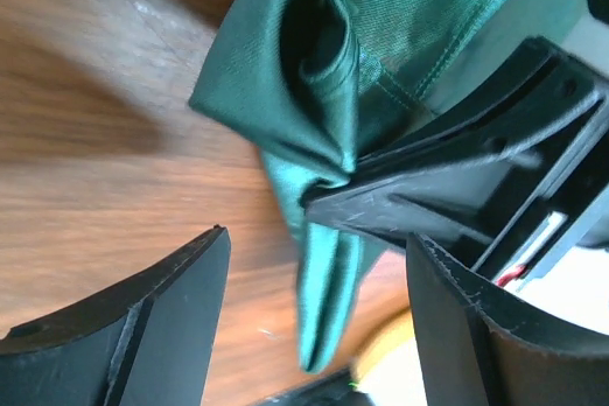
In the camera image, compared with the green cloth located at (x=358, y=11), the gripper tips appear lower.
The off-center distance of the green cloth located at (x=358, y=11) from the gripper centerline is 1.4 centimeters to the right.
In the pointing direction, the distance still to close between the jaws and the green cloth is 5.9 centimeters.
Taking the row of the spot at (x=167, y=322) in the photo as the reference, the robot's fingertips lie above it.
